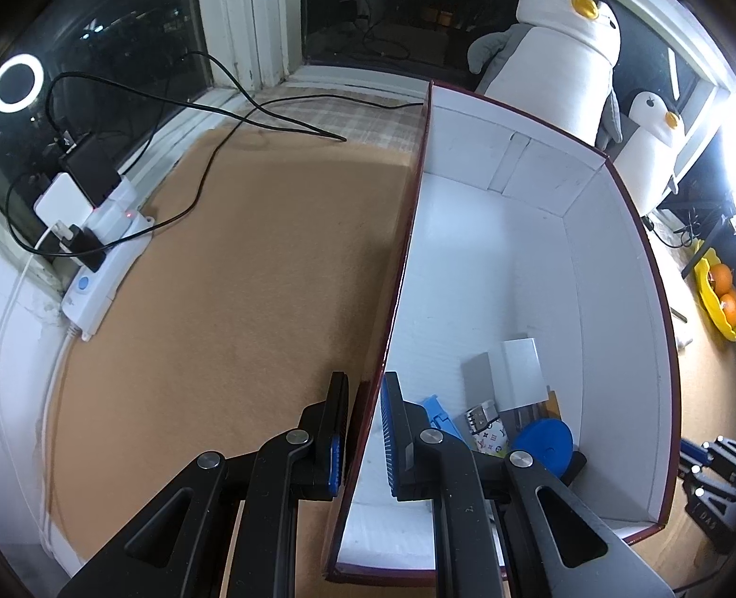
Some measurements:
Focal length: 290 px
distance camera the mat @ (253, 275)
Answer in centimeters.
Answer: 21.4 centimeters.
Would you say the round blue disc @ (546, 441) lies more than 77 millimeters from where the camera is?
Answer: Yes.
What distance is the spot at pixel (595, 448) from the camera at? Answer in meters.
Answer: 0.149 meters.
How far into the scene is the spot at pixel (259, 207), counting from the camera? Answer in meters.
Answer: 0.245 meters.
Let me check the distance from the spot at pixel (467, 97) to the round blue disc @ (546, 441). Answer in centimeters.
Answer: 26.8 centimeters.
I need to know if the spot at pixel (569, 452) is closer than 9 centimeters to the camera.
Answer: No.
